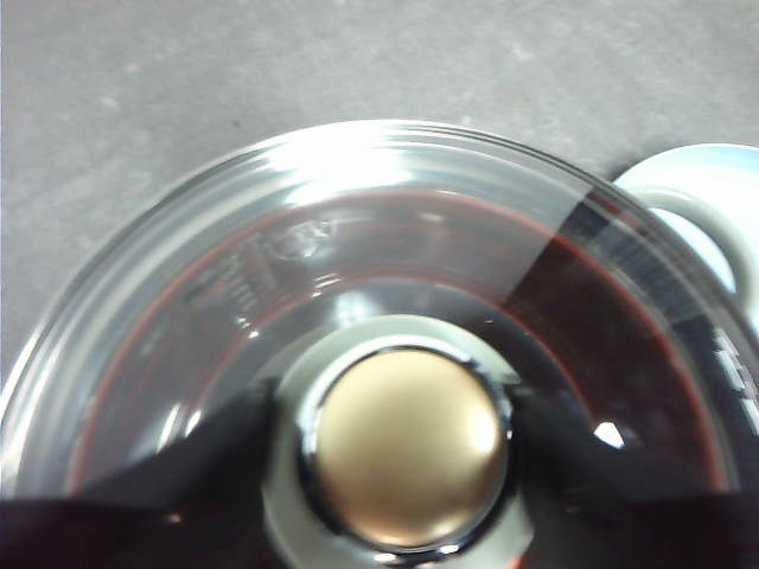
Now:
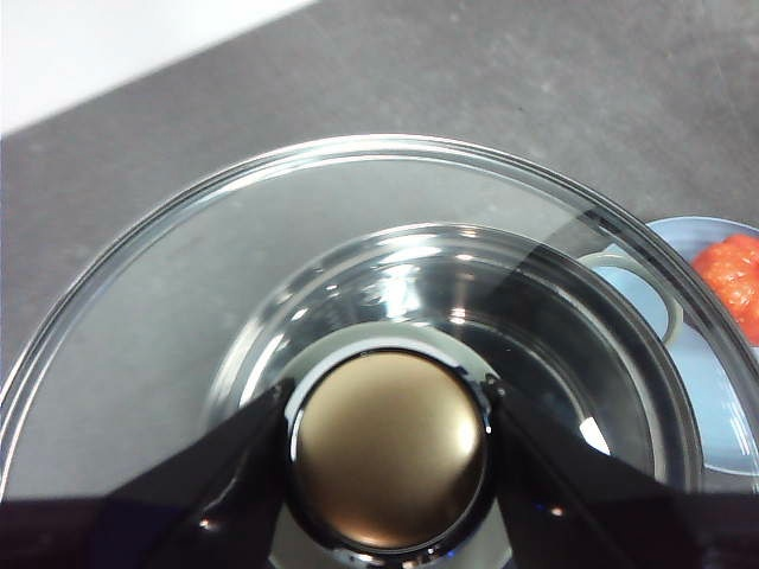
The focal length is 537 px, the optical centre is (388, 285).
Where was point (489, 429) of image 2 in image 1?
on the gripper
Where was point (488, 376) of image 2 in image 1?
moved
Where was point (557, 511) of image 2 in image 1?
on the gripper
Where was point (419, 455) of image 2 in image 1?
moved
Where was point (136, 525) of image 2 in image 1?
on the gripper
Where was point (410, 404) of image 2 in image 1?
moved
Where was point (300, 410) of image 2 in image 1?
moved
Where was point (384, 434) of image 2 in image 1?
moved
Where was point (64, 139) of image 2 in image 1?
out of view
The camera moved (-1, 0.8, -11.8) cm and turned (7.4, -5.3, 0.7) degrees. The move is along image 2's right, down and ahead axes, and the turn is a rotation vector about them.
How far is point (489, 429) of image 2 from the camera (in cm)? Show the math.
In image 1: it moves with the camera, so can't triangulate
Depth by eye ≈ 11.2 cm
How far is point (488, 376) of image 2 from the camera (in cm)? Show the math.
In image 1: it moved, so can't triangulate
Depth by eye ≈ 12.4 cm
